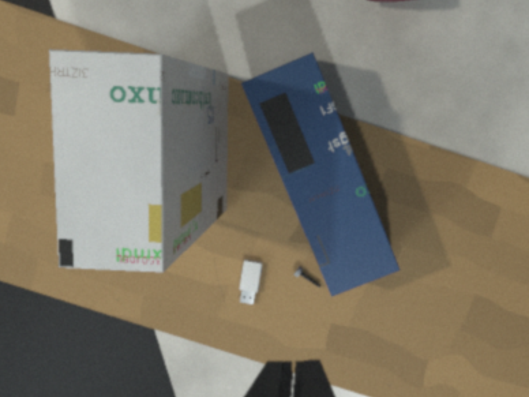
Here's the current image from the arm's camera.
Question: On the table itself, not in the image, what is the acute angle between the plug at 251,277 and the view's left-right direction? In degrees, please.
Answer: 81

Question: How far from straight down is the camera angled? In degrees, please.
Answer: 11

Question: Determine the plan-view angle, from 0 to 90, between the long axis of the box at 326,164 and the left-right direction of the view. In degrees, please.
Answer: 67

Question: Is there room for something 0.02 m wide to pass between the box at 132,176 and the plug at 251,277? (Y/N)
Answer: Y

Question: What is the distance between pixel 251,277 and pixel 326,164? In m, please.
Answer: 0.14

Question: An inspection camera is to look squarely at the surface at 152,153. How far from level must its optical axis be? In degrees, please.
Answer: 90

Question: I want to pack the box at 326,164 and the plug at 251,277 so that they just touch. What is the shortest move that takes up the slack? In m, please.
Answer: 0.05

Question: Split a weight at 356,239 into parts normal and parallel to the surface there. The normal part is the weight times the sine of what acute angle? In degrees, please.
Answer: 90

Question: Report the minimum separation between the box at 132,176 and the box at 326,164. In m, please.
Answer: 0.02

